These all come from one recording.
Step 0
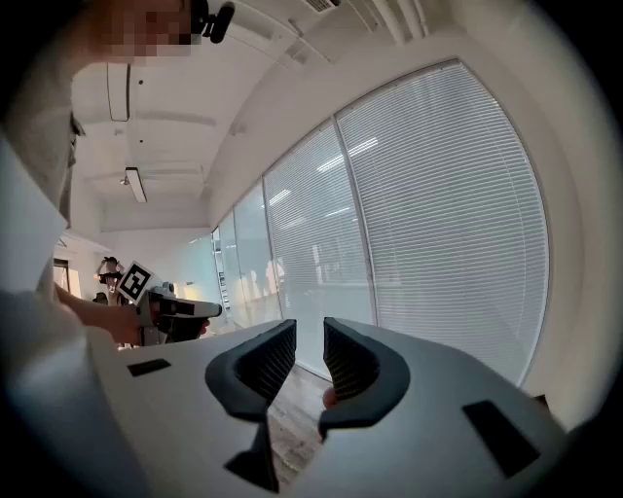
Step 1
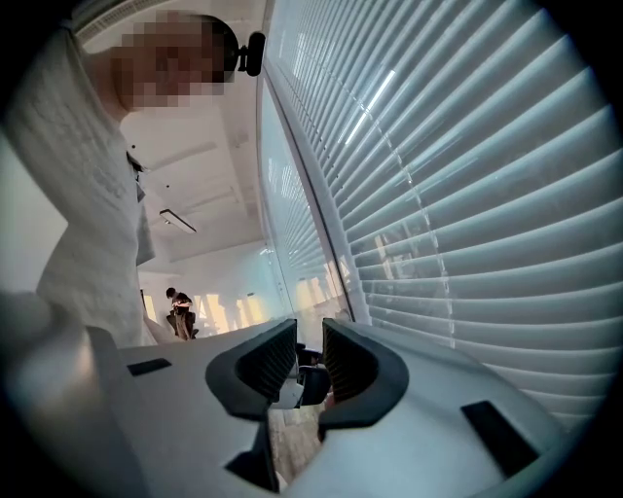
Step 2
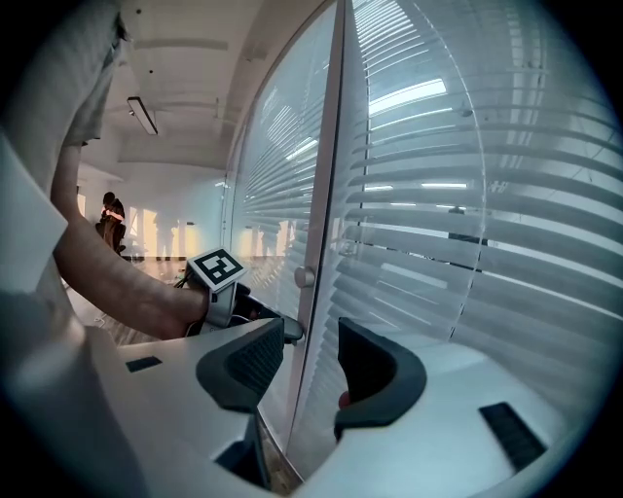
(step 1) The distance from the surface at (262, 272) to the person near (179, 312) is 7.9 ft.
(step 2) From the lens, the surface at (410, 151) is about 0.4 ft away.
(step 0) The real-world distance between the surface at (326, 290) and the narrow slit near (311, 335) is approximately 1.9 ft.
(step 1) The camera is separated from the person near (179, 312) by 7.8 ft.
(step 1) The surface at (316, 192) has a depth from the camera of 0.9 ft.
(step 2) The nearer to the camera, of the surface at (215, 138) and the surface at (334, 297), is the surface at (334, 297).
